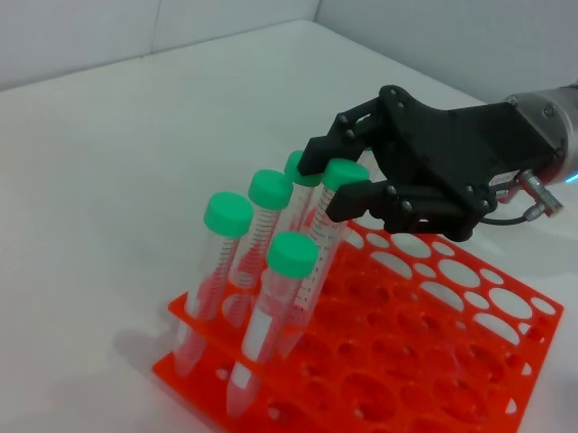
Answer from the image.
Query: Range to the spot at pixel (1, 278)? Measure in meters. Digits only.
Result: 0.353
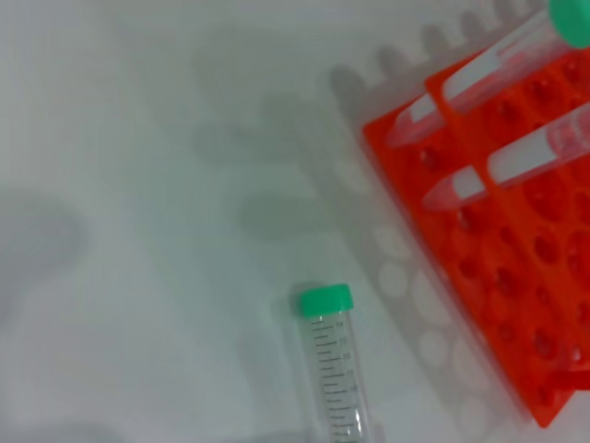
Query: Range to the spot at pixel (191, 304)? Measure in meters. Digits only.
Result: 0.208
